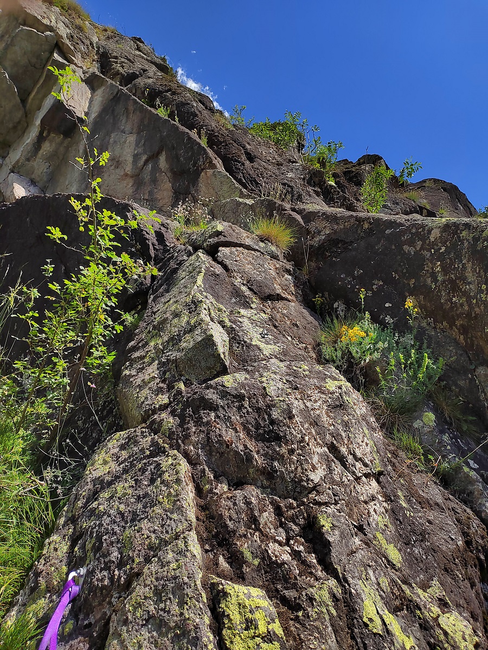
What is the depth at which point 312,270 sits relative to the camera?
15.7ft

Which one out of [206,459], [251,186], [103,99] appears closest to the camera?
[206,459]

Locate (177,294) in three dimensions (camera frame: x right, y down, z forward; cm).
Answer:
(-63, -28, 359)

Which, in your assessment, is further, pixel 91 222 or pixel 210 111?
pixel 210 111

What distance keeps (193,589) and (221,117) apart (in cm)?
1122

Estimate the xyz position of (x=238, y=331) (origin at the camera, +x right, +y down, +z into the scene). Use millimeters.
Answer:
(-43, 56, 3180)

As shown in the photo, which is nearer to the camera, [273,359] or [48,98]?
[273,359]

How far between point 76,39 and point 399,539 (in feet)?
49.3

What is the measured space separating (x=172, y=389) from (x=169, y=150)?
6996 mm

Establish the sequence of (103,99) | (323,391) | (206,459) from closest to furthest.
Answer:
(206,459) < (323,391) < (103,99)

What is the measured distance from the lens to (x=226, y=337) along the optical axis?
3.08m

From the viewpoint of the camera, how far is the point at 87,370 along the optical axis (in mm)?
3672

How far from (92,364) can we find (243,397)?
140cm

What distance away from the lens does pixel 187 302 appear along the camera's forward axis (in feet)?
10.9

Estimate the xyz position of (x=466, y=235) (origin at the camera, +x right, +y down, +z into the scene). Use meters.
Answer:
(2.25, -0.91, 3.86)

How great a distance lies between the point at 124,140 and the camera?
353 inches

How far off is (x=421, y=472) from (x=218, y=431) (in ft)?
5.64

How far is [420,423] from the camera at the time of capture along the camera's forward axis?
10.7 ft

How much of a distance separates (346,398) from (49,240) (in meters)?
4.22

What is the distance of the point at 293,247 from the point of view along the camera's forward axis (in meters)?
5.09

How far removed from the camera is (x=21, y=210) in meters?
5.28

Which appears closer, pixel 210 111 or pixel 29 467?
pixel 29 467

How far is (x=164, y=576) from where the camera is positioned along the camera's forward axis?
69.0 inches
